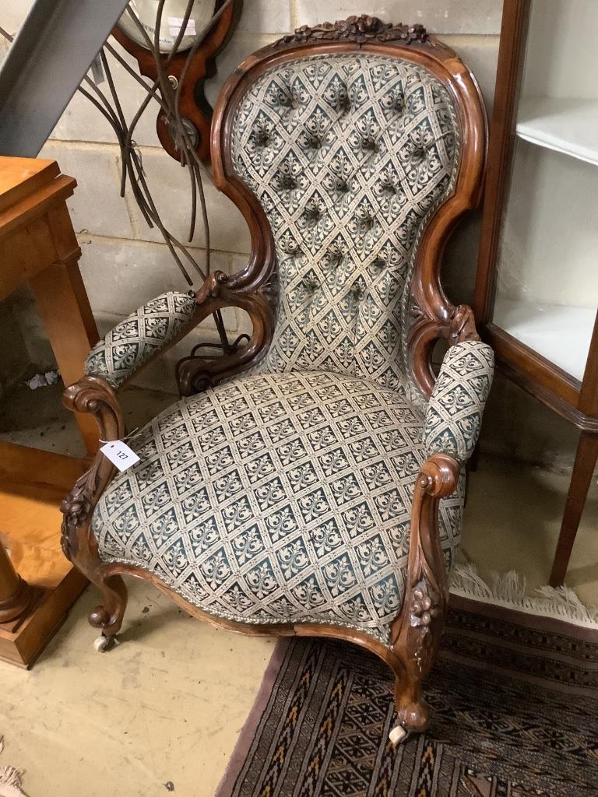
Q: how long is the thing, the carved grape cluster ornament at 360,31
A: Roughly 0.8 ft
Q: real length of the upholstered seat cushion?
A: Roughly 1.9 ft
Q: What is the longest dimension of the button-tufted upholstered back?
A: Roughly 1.9 ft
Q: Now determine: the button-tufted upholstered back or the cabriole front leg at 422,597, which is farther from the camera?
A: The button-tufted upholstered back
